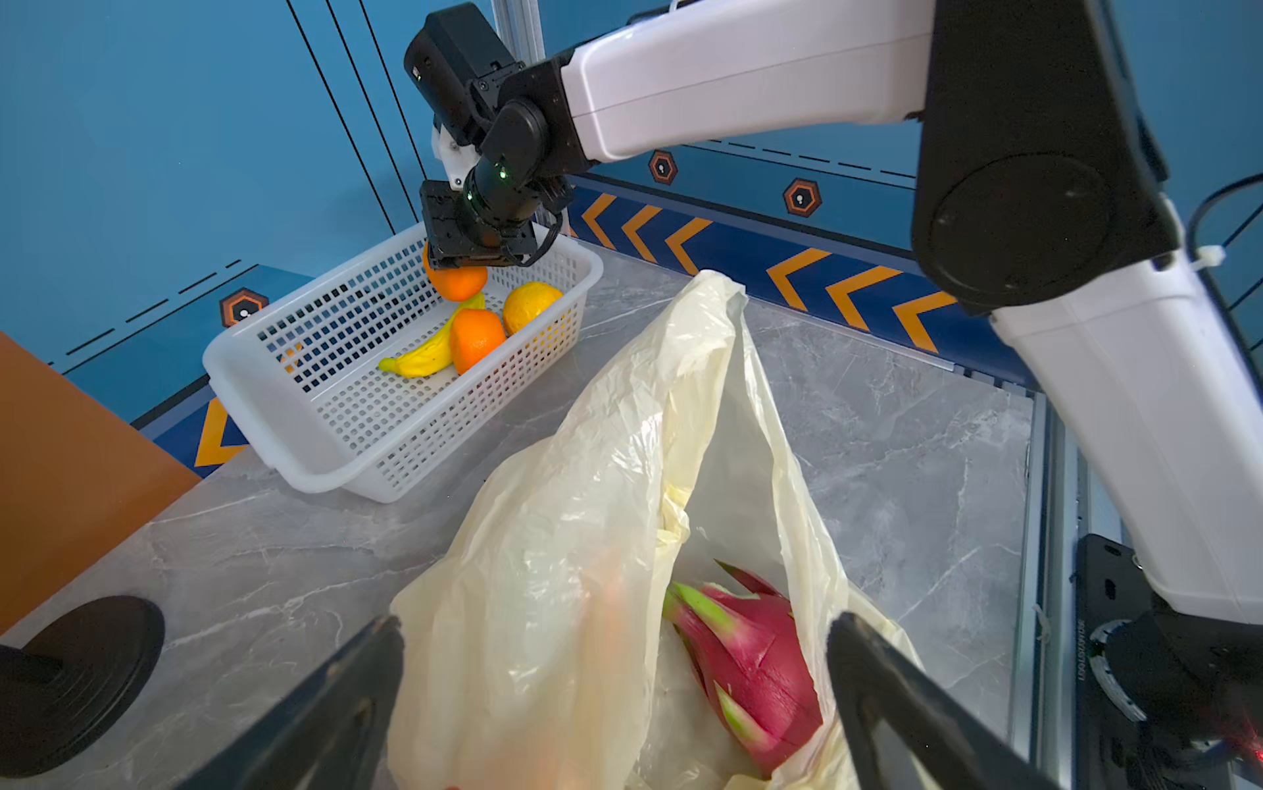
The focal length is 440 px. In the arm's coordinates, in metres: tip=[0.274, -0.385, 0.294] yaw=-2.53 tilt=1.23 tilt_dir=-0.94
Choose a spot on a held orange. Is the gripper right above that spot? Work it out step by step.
Held orange: at (455, 284)
Where the gripper would land: (629, 731)
Gap right in the image ~ -0.176 m
Gap up in the image ~ 0.373 m
Image right, in the arm's axes = (cos(yaw), sin(yaw)) = (cos(-2.53), sin(-2.53)) = (-0.819, -0.574)
Image up, in the arm's axes = (-sin(yaw), cos(yaw)) = (0.574, -0.819)
Move = gap right * image right + gap up * image up = -0.176 * (-0.819, -0.574) + 0.373 * (0.574, -0.819) = (0.358, -0.204) m
New position = tip + move = (0.274, -0.385) + (0.358, -0.204) = (0.632, -0.589) m
Length of the move = sqrt(0.358**2 + (-0.204)**2) = 0.412 m
Lined up (within 0.02 m)? 0.412 >= 0.02, so no
